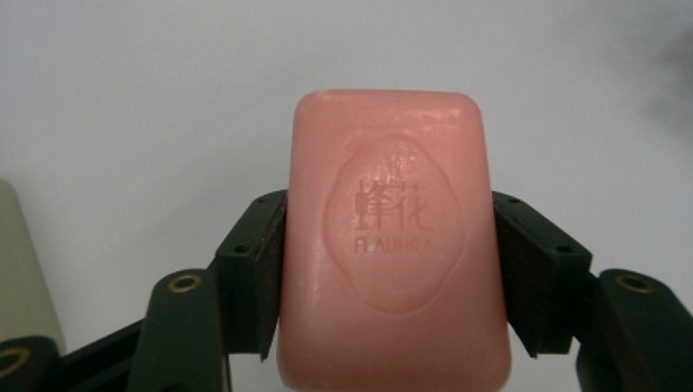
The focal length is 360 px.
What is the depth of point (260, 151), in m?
0.196
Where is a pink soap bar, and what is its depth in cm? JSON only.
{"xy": [393, 325], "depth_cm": 7.3}
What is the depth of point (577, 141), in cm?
21.0
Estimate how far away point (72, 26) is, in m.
0.228
